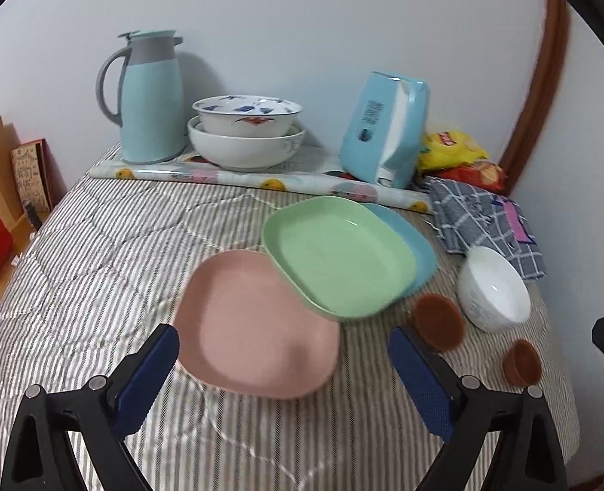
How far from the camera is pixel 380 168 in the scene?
0.414m

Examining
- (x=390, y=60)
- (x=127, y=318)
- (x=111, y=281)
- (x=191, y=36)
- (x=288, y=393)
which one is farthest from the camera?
(x=390, y=60)

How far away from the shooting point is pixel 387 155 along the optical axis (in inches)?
15.20

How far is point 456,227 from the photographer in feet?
1.187

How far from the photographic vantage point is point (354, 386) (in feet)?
0.705

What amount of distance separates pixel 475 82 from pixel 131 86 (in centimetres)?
69.6

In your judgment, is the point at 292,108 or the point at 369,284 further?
the point at 292,108

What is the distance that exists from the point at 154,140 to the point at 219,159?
0.138m

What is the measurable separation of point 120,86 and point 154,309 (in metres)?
0.365

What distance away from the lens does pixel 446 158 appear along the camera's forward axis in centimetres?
45.9

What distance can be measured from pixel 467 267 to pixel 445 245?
0.107 meters

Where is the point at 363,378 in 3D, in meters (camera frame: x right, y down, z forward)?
(0.059, 0.124, 0.221)

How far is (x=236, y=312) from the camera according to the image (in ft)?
0.799

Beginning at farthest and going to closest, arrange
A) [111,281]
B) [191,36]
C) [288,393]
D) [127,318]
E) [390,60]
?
1. [390,60]
2. [191,36]
3. [111,281]
4. [127,318]
5. [288,393]

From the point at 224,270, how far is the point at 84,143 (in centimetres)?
57.4

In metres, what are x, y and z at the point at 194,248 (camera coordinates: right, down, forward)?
(-0.127, 0.003, 0.293)

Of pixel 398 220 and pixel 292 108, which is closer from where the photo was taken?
pixel 398 220

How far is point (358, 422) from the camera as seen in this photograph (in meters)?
0.190

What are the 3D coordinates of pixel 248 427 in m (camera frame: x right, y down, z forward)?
(-0.041, 0.146, 0.174)

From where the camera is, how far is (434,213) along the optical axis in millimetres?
408

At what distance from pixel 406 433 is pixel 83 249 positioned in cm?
42.1

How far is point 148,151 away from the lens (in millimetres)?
378

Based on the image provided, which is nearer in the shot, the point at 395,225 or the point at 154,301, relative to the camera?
the point at 154,301
